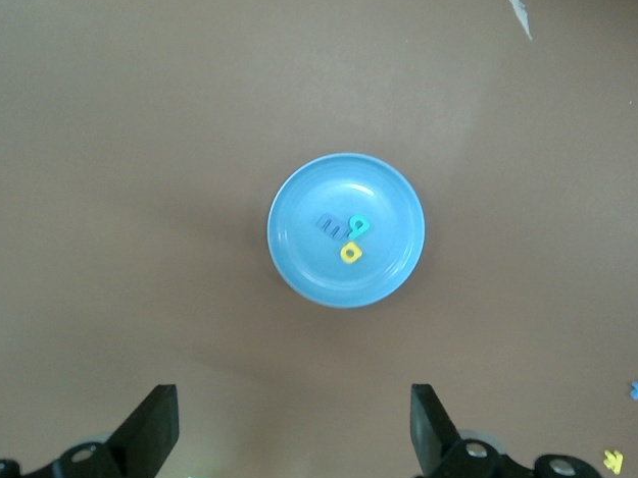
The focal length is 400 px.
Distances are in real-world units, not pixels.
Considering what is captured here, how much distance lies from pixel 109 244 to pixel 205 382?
23.8cm

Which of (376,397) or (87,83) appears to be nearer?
(87,83)

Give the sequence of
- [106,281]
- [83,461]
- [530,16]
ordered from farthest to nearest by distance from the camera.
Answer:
[106,281], [530,16], [83,461]

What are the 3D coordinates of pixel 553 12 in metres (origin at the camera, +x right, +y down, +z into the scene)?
(0.276, -0.266, 0.463)

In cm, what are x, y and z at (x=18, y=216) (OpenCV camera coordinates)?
(-40.3, -3.0, 52.8)

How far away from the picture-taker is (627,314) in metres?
0.539

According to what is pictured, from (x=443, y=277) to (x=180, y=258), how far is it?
357 millimetres

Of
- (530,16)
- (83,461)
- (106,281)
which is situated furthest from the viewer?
(106,281)

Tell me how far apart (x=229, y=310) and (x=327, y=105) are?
0.303 metres

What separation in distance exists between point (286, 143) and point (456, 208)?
0.235m

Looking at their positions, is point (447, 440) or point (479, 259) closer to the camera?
point (447, 440)

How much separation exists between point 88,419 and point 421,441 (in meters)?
0.633

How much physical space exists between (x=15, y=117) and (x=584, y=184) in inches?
28.74

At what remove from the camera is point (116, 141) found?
0.504 meters

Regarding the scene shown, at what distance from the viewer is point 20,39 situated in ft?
1.581

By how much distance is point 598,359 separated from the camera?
1.816ft

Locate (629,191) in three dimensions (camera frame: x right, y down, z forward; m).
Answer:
(0.399, -0.062, 0.503)

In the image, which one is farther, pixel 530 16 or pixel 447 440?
pixel 530 16

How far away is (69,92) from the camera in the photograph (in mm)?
493

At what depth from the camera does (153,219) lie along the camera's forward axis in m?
0.525

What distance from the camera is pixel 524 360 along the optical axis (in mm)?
556

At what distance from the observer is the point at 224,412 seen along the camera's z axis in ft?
1.916

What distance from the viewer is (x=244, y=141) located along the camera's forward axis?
0.501 meters
